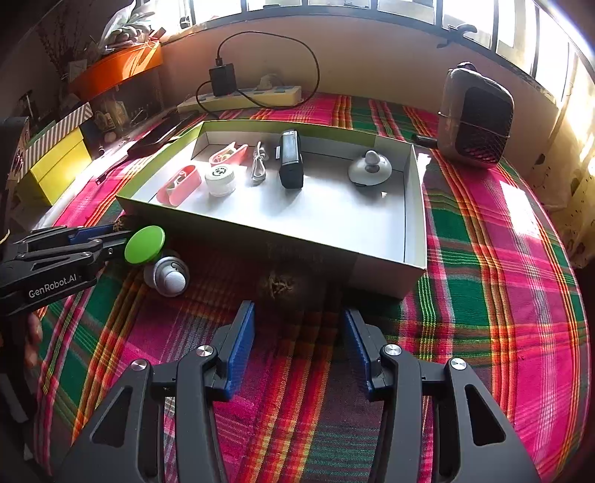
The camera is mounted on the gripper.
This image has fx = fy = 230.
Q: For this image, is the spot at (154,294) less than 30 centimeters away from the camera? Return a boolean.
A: true
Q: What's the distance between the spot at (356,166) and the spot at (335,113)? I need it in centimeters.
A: ~20.6 centimeters
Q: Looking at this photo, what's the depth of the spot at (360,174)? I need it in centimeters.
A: Looks like 18.7 centimeters.
